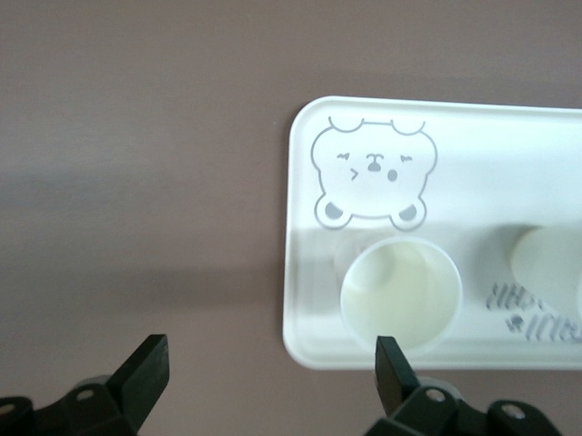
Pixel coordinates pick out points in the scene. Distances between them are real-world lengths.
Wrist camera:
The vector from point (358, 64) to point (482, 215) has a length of one hundred sixty-two millimetres.
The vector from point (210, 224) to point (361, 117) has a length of one hundred forty-eight millimetres.
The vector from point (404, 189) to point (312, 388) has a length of one hundred ninety-one millimetres.
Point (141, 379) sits one hundred twenty-six millimetres from the camera.
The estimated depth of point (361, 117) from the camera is two hundred seventy-eight millimetres.
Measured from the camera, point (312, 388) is three hundred eleven millimetres away.
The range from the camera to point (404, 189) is two hundred eighty-eight millimetres.
